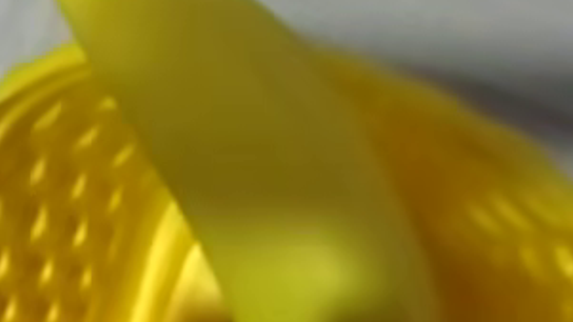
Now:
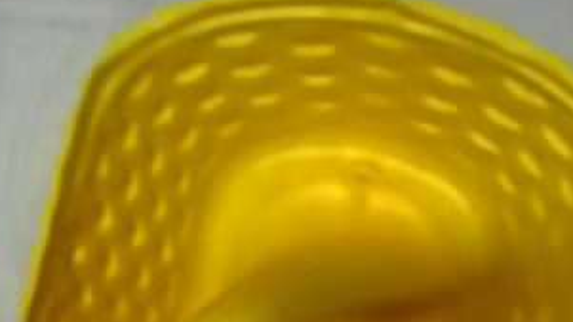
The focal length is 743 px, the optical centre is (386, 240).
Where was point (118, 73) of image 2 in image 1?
[11, 111]
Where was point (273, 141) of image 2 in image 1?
hidden
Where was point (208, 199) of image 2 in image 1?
[143, 214]
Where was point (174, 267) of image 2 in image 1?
[92, 295]
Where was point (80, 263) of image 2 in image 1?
out of view
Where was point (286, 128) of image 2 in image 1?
hidden
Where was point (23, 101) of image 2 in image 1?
out of view
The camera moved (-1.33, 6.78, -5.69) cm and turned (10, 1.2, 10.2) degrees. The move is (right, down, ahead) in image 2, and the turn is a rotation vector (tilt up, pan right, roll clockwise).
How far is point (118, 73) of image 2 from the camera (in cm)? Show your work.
In image 1: (11, 111)
Lens distortion: too large to triangulate
Depth by eye: about 22.3 cm
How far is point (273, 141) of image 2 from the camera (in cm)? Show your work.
In image 1: hidden, so can't triangulate
Depth by eye: about 31.2 cm
